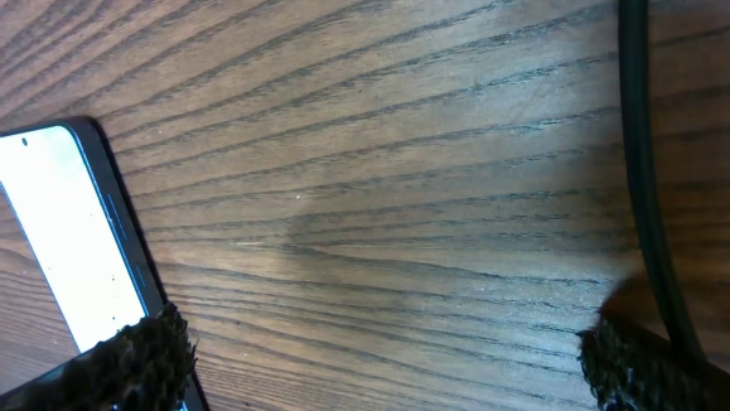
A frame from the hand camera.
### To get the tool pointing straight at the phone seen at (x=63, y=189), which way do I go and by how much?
Translate 13.3 cm left and 0.2 cm up.

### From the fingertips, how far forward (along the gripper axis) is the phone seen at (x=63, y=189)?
7.1 cm in the pointing direction.

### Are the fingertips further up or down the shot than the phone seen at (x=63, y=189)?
The fingertips are further down in the shot.

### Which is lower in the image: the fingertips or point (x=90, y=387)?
Point (x=90, y=387) is lower in the image.

